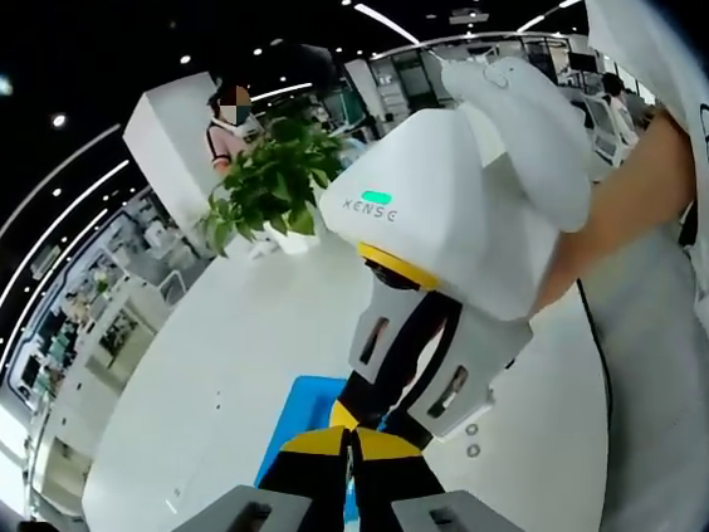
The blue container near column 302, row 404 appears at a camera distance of 31 centimeters.
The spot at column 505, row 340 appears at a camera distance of 9 centimeters.
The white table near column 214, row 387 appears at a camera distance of 43 centimeters.
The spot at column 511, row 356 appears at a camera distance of 9 centimeters.
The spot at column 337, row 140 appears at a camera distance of 60 centimeters.
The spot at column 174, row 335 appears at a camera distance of 66 centimeters.
